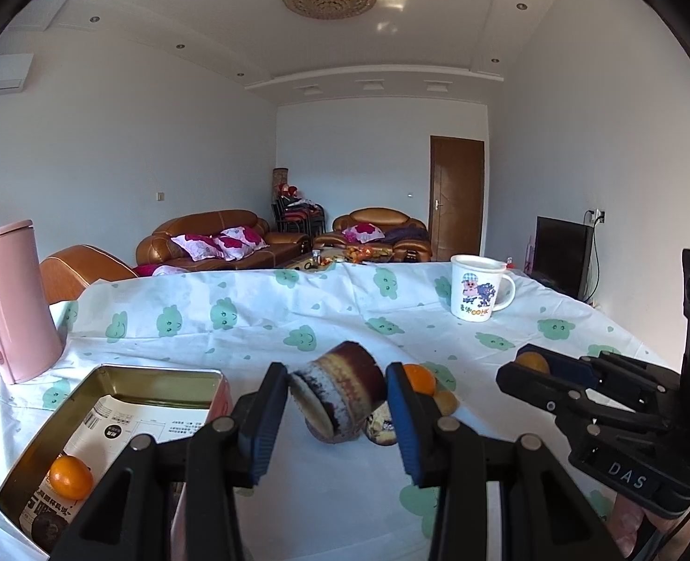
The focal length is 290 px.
1. Depth of point x=133, y=159 from the viewer? Use cm. Use a full sentence.
From the viewpoint of this photo, point x=133, y=159 is 200.5 centimetres away.
2. What's the range from the camera to the table at x=326, y=529? Use cm. Use a full sentence.
As far as I can tell, the table at x=326, y=529 is 12.5 centimetres from the camera.
3. distance point x=530, y=135 and the table at x=326, y=529
Use cm. Use a full sentence.
From point x=530, y=135 to the table at x=326, y=529 it is 337.8 centimetres.
4. Point x=487, y=79 vs point x=199, y=414, which is nearer the lens? Use a full sentence.
Between point x=487, y=79 and point x=199, y=414, the one that comes first in depth is point x=199, y=414.
5. Estimate the distance from the camera to point x=284, y=132. Use cm. Use a full sentence.
Relative to the camera, point x=284, y=132 sits at a depth of 450.0 centimetres.
6. What distance is point x=530, y=135 from the camera at? Use cm. Use a full sentence.
Seen from the camera, point x=530, y=135 lies at a depth of 226.4 centimetres.
7. How far would I have to move to get from point x=284, y=132 to point x=334, y=377 in a straight line? Use cm. Use a full sentence.
A string stretched from point x=284, y=132 to point x=334, y=377 would measure 524.9 centimetres.
8. What's the depth to point x=334, y=377? Use cm. Use a full sentence.
Point x=334, y=377 sits 10.4 centimetres from the camera.
